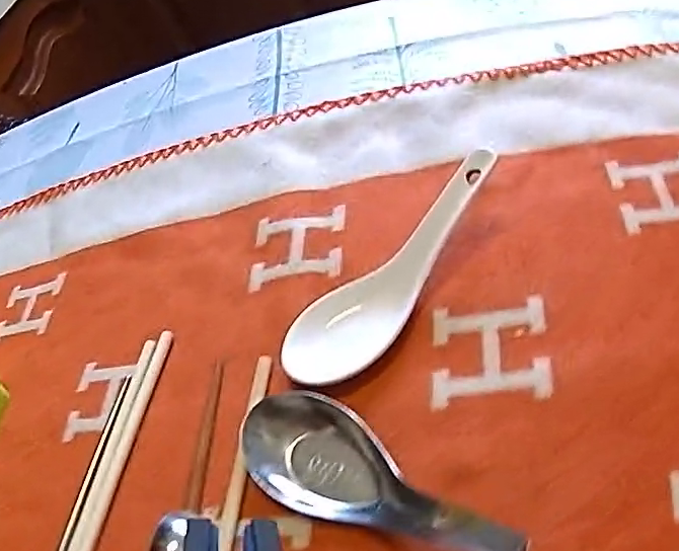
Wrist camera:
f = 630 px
Query: Is the spot at pixel [265, 477] nearer to the camera than the spot at pixel [649, 546], or the other way round?
Result: The spot at pixel [649, 546]
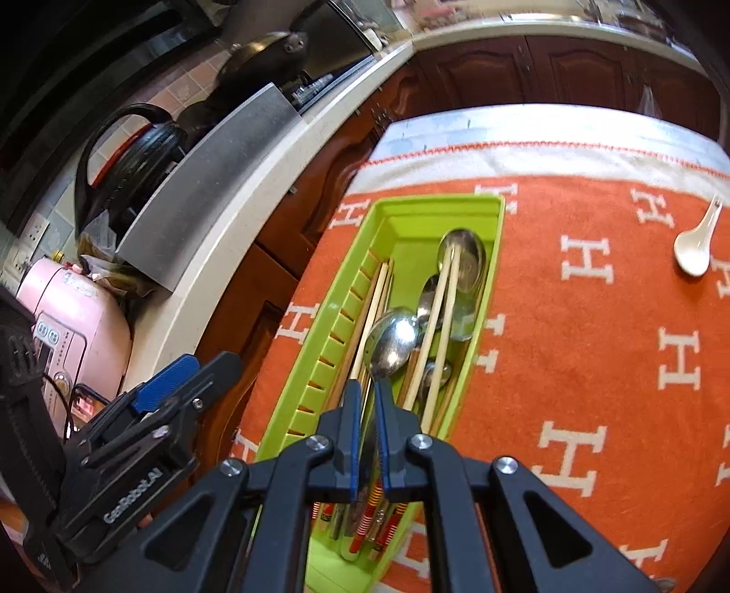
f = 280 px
Query: Is the spot at pixel [492, 233] nearer to the camera than the spot at pixel [162, 386], or the other way round?
Result: The spot at pixel [162, 386]
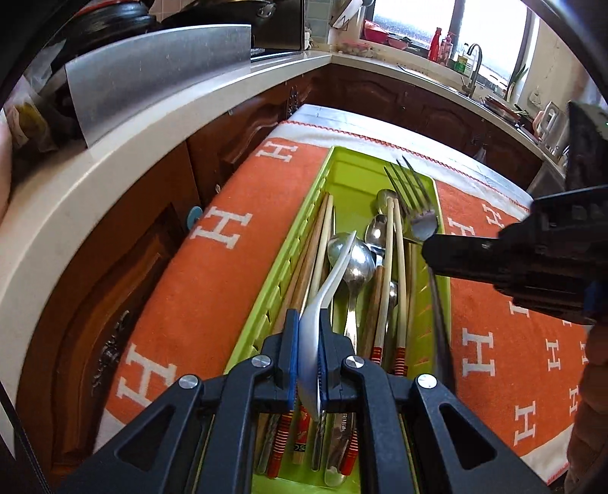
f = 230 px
Query: Is the spot at pixel [470, 263] nearer to the camera than the spot at pixel [361, 163], or the other way round?
Result: The spot at pixel [470, 263]
